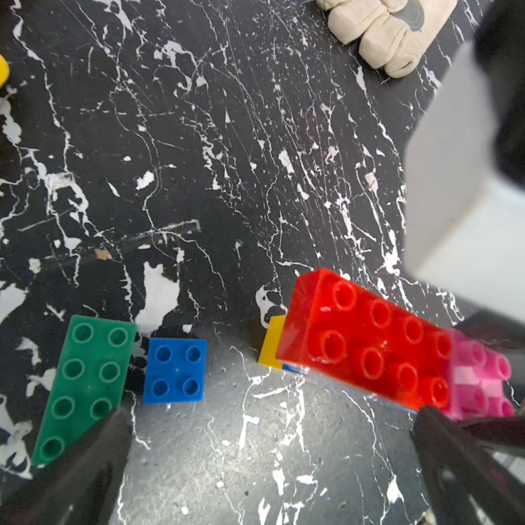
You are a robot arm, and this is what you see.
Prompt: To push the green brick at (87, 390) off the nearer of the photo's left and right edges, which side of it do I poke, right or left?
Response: Right.

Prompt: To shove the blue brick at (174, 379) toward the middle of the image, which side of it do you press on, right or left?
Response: Left.

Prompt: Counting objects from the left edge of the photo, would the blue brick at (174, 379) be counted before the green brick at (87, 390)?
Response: No.

